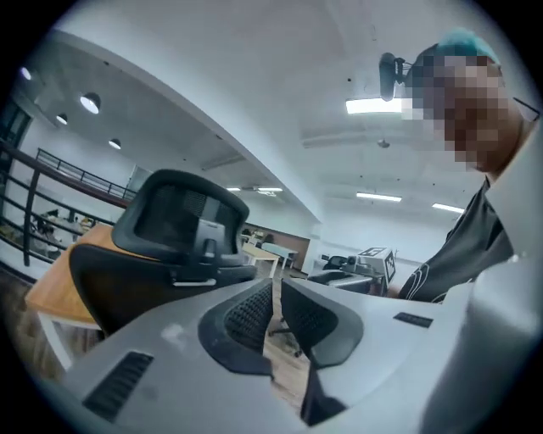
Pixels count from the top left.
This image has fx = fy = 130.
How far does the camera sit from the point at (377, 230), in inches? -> 138.4in.
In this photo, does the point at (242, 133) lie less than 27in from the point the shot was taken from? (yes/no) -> no
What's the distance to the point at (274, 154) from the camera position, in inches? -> About 84.1in.
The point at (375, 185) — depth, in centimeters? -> About 313.6cm.
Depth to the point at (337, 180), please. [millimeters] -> Somewhere near 3671mm.
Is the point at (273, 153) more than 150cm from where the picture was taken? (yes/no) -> yes
